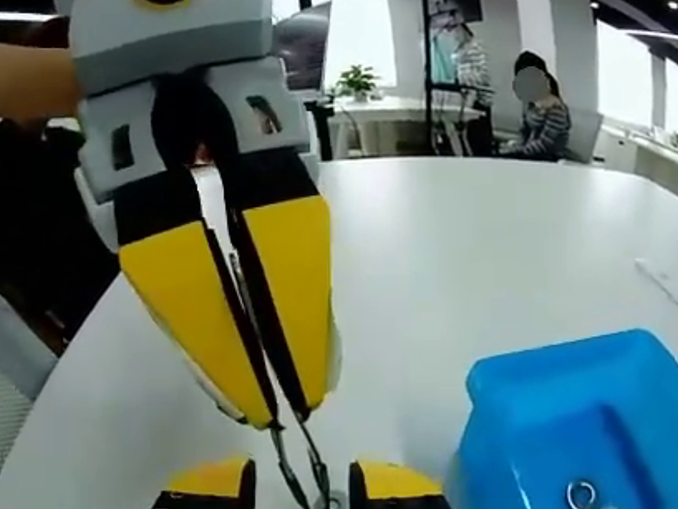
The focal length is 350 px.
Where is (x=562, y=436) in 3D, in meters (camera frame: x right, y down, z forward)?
(0.120, 0.088, 0.136)

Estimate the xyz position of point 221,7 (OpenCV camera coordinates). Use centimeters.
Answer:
(-3.9, -9.3, 10.0)

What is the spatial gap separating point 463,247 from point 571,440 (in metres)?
0.217

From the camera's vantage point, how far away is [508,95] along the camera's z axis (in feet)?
11.727

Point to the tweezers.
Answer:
(317, 468)

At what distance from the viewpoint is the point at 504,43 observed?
11.540 feet

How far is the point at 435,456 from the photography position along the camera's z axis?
14.1 cm

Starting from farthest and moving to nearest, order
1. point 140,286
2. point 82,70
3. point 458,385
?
point 458,385, point 82,70, point 140,286

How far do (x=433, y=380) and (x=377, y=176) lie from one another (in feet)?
1.398

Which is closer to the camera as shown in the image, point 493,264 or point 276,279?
point 276,279

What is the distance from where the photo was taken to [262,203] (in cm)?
8.3

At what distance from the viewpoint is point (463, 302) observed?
249mm

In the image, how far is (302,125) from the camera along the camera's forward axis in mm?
105

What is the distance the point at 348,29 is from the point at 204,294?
14.863 ft

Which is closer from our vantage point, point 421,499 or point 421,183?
point 421,499

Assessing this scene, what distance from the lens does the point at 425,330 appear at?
0.225 meters

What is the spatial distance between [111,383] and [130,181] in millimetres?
178

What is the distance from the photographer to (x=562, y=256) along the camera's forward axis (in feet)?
1.016
